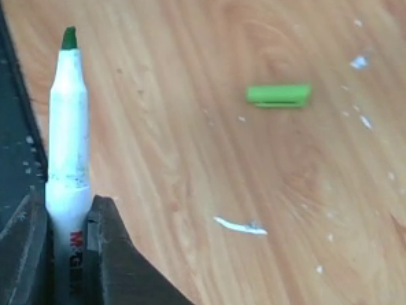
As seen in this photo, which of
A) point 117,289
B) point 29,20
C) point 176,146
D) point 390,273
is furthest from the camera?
point 29,20

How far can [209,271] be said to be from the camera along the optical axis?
1.294 feet

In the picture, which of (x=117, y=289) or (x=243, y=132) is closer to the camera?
(x=117, y=289)

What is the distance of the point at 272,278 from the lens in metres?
0.391

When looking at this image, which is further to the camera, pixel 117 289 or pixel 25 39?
pixel 25 39

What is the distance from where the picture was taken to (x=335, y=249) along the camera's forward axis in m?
0.391

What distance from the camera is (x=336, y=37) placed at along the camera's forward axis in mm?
423

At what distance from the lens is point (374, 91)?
0.412 metres

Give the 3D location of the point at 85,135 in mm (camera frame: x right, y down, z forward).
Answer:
(-25, -4, 122)

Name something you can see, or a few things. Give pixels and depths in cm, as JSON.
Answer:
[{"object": "green cap", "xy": [278, 95], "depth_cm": 40.8}, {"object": "white marker", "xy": [70, 128], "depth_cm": 11.9}]

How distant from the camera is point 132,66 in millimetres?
432

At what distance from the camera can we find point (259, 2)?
0.434 meters

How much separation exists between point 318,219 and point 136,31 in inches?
7.29

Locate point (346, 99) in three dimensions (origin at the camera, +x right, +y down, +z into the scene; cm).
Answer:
(9.2, -3.5, 41.2)

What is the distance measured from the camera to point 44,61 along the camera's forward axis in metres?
0.439

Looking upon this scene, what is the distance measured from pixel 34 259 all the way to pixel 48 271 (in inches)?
0.70

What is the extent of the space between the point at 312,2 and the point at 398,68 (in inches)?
2.89
